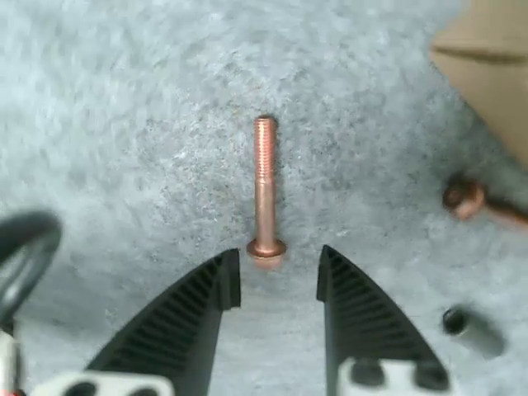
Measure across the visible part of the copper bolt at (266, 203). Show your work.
True size: about 7.8 cm
Opposite edges: (266, 115), (266, 267)
Size in pixels = 267 - 115 = 152 px
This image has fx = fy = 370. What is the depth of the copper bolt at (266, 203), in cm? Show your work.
Distance from the camera = focal length * true size / size in pixels = 370 * 7.8 / 152 = 19.0 cm
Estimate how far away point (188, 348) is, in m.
0.087
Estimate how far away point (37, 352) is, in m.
0.235
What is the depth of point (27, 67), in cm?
15.9
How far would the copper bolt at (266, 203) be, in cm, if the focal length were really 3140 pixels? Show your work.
Distance from the camera = focal length * true size / size in pixels = 3140 * 7.8 / 152 = 161.1 cm
